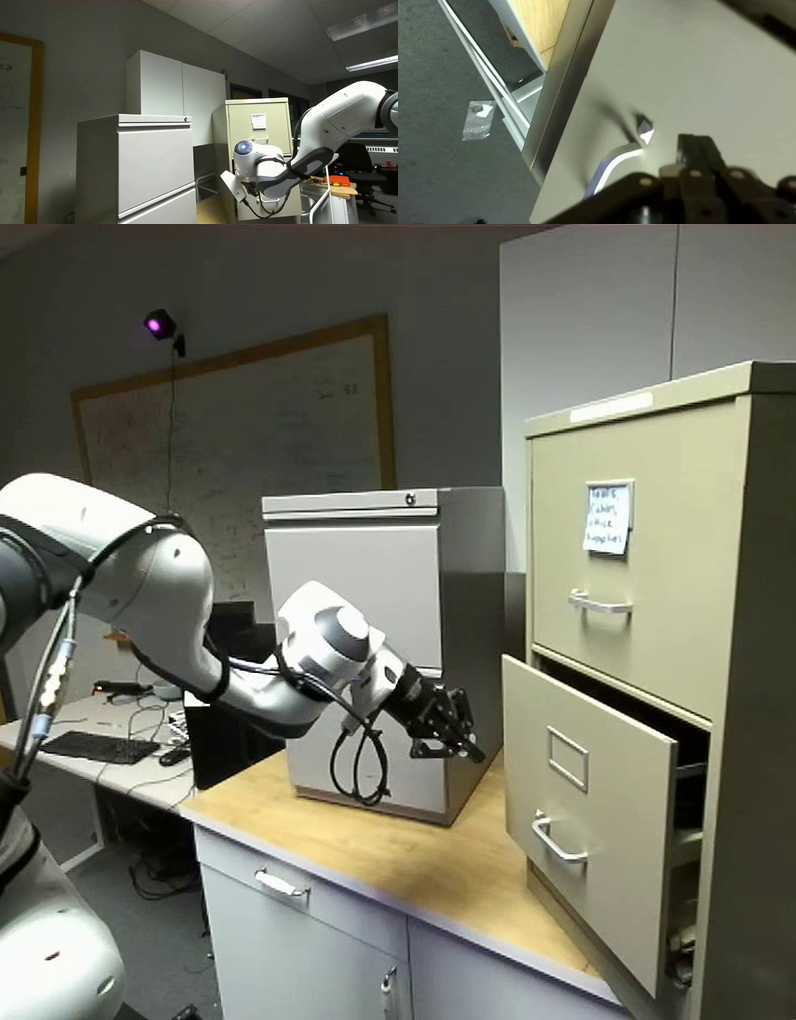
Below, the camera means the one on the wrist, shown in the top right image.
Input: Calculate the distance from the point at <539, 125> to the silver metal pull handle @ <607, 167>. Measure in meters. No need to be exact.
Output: It's about 0.26 m.
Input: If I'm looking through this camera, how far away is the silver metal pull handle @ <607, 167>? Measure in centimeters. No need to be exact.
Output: The camera is 29 cm from the silver metal pull handle @ <607, 167>.
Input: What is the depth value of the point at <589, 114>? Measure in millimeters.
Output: 348 mm, roughly.
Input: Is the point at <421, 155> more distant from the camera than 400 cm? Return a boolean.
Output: False
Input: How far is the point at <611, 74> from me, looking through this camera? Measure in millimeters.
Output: Roughly 316 mm from the viewpoint.
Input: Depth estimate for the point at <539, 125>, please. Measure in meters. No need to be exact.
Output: About 0.53 m.
